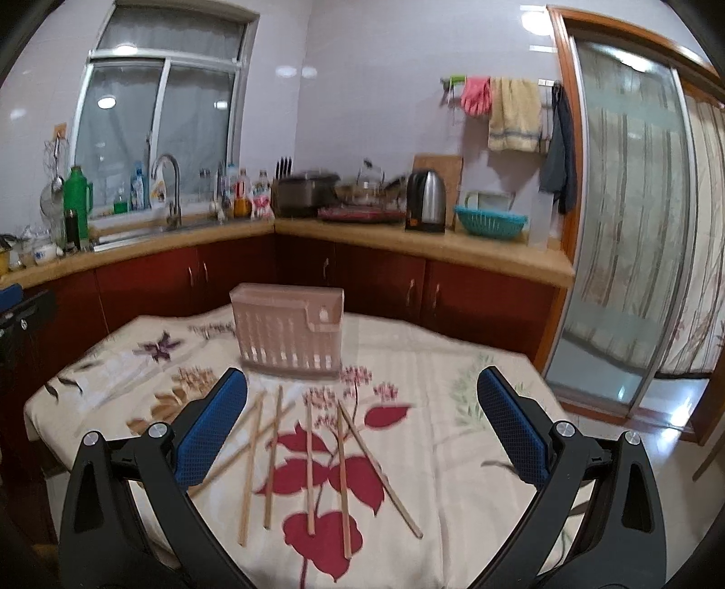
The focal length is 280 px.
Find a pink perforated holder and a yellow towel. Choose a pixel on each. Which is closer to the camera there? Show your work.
Pink perforated holder: pixel (288, 328), depth ≈ 43.5 cm
Yellow towel: pixel (514, 121), depth ≈ 87.1 cm
Comparison: 43.5 < 87.1
Closer to the camera: pink perforated holder
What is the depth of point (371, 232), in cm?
91.7
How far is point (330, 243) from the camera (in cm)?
100.5
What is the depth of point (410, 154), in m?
1.313
